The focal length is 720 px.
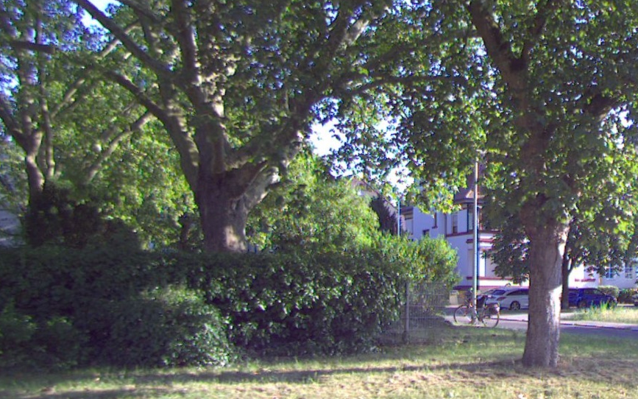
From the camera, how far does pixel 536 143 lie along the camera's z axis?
31.9ft

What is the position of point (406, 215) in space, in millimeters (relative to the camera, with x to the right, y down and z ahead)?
(7755, 1285, 64179)

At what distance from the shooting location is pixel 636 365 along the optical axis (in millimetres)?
9236

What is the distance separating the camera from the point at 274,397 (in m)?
7.33

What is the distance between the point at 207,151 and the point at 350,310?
7853mm

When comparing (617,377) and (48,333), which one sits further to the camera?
(48,333)

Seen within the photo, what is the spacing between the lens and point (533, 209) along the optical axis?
369 inches

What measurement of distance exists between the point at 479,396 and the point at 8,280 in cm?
630

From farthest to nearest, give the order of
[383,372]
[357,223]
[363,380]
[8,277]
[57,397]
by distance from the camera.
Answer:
[357,223] → [8,277] → [383,372] → [363,380] → [57,397]

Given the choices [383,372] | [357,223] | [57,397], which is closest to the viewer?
[57,397]

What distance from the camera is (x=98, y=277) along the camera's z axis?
10.2 metres

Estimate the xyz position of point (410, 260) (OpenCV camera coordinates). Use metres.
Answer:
(2.24, 1.43, 17.67)

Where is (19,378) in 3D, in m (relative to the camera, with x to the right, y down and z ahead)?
(-3.07, 1.82, 8.24)

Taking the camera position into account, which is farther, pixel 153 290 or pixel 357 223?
pixel 357 223

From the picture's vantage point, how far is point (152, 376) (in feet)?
27.2

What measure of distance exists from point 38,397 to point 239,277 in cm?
425

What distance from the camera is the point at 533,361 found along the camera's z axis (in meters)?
9.28

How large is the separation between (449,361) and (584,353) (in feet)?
8.32

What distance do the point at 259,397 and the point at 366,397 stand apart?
1.06 meters

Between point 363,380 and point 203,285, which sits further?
point 203,285

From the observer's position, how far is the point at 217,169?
18.3m

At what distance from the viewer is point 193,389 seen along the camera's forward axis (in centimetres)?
748

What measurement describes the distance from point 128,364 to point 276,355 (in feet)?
6.44
